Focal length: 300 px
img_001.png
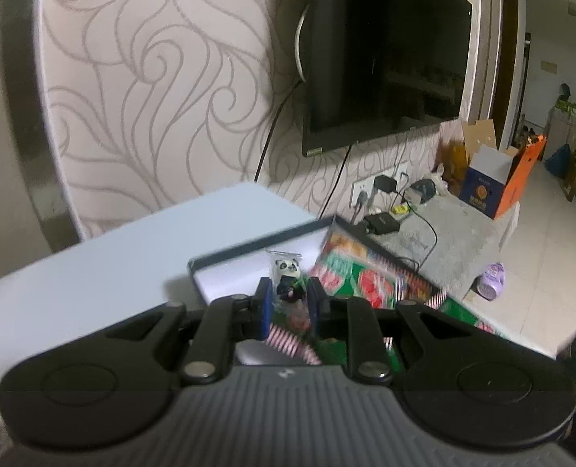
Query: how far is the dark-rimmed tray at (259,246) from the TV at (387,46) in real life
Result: 24.1 in
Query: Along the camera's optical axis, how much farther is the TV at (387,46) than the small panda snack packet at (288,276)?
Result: 17.0 in
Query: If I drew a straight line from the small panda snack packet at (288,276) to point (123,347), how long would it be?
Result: 4.0 in
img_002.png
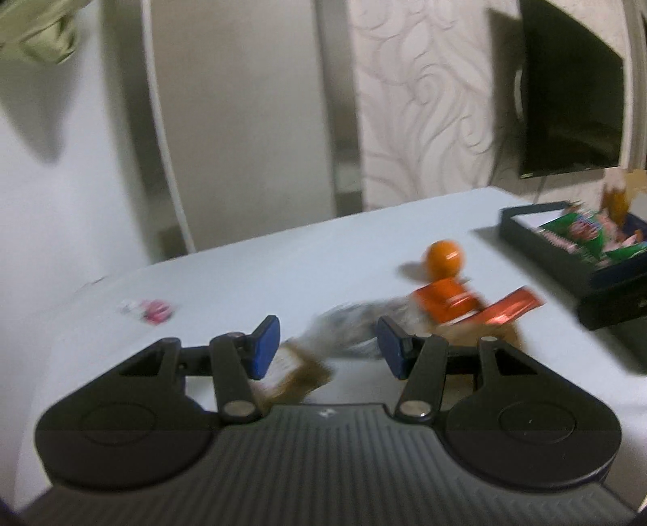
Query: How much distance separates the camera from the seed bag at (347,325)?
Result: 8.9 in
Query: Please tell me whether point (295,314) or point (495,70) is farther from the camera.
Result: point (495,70)
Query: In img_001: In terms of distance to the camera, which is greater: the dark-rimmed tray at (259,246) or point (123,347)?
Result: the dark-rimmed tray at (259,246)
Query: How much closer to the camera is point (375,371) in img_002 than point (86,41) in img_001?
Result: 3.0 in
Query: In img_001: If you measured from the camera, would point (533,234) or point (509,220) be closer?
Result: point (509,220)
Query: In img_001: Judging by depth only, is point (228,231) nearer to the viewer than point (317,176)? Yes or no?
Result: yes
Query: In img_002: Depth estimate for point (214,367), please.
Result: 3.1 in
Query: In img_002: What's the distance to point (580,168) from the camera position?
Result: 29.1 in
